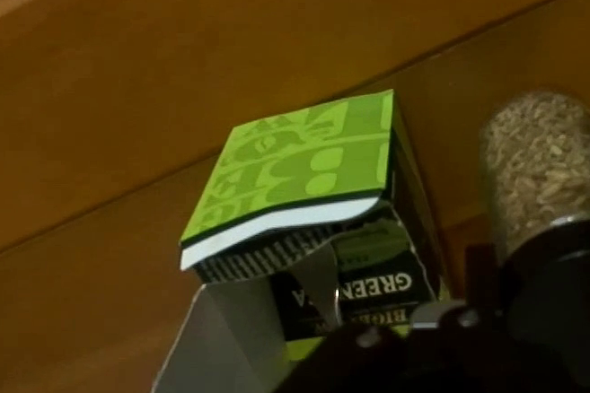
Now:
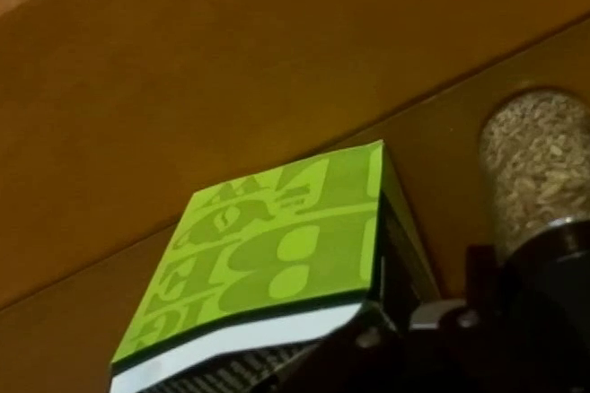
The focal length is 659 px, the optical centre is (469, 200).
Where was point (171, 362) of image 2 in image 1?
[231, 236]
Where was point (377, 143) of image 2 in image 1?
[388, 91]
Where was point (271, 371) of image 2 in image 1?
[303, 255]
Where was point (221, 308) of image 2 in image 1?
[268, 200]
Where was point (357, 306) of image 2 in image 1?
[375, 200]
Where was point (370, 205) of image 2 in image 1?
[383, 135]
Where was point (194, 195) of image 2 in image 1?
[234, 128]
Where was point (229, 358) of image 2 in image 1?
[275, 236]
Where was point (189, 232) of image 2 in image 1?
[233, 154]
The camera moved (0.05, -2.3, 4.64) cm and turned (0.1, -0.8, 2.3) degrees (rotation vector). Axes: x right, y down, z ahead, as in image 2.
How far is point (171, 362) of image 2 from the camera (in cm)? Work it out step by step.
In image 1: (231, 236)
Lens distortion: small
Corrected for the turn = (231, 236) rotated by (-0.1, 0.8, -2.3) degrees = (243, 246)
Disparity in y = 246 − 362 = -116 px
Pixels from centre = 246 − 200 = 46 px
Depth = (focal length × move down − pixels from centre × move ahead) / disparity = (659 × (-2.3) − 46 × 4.64) / (-116) = (-1515.7 − 213.44) / (-116) = -1729.14 / (-116) = 14.9 cm
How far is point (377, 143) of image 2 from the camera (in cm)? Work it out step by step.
In image 1: (388, 91)
Lens distortion: small
Corrected for the turn = (388, 91) rotated by (-0.1, 0.8, -2.3) degrees = (393, 96)
Disparity in y = 96 − 143 = -47 px
Pixels from centre = 96 − 200 = -104 px
Depth = (focal length × move down − pixels from centre × move ahead) / disparity = (659 × (-2.3) − (-104) × 4.64) / (-47) = (-1515.7 − (-482.56)) / (-47) = -1033.14 / (-47) = 22.0 cm
